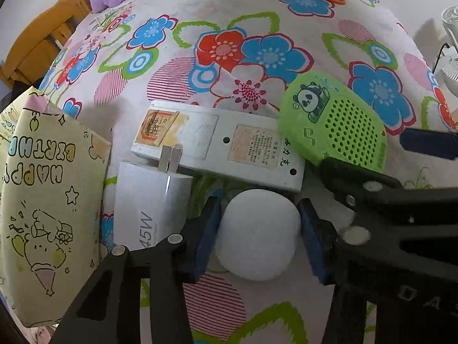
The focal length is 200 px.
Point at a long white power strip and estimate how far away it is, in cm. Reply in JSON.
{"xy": [245, 147], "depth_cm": 12.1}
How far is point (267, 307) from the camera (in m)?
0.10
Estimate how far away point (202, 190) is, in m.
0.13
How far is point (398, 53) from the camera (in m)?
0.18
